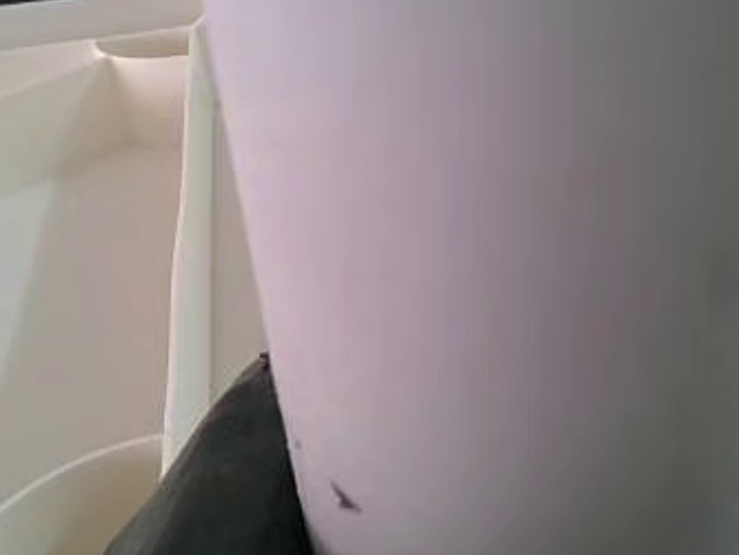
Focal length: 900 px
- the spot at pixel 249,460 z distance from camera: 2.6 inches
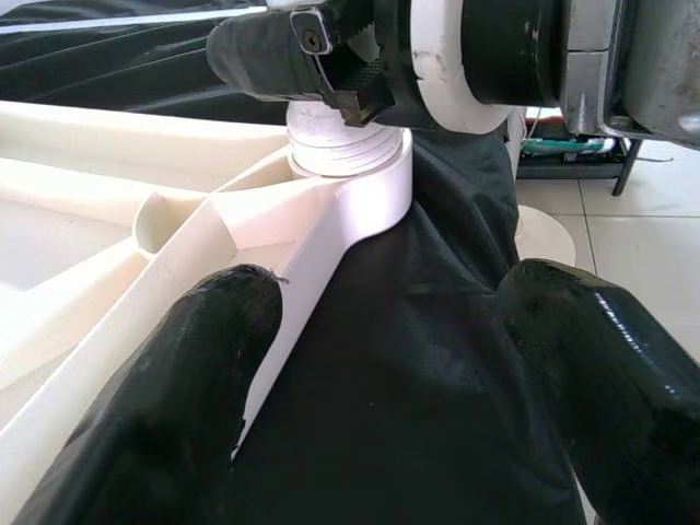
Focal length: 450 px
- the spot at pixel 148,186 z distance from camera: 8.1 inches
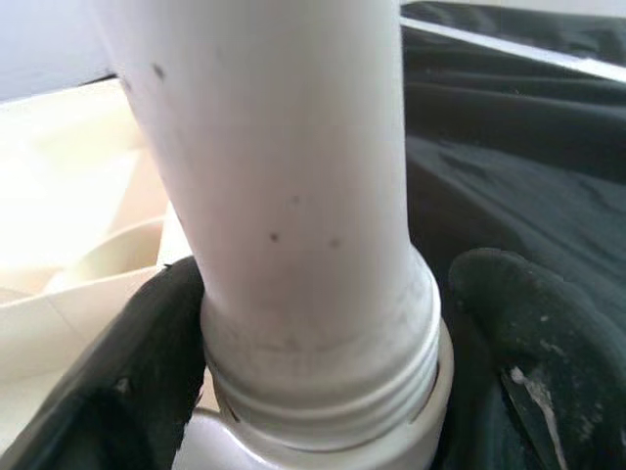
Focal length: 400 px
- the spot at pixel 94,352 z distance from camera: 2.7 inches
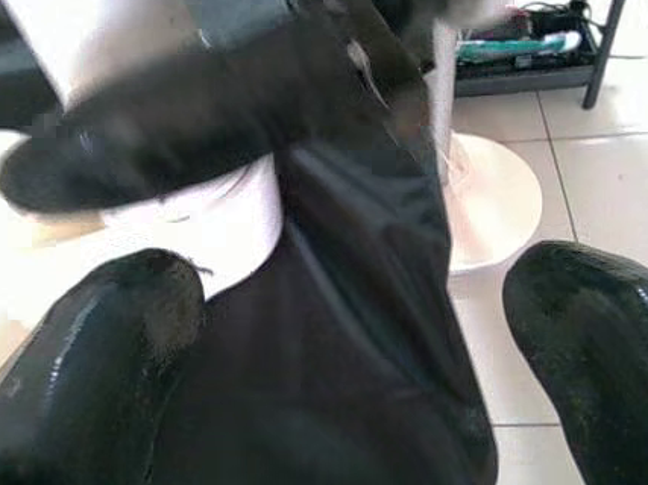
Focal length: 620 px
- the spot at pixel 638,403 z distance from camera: 2.7 inches
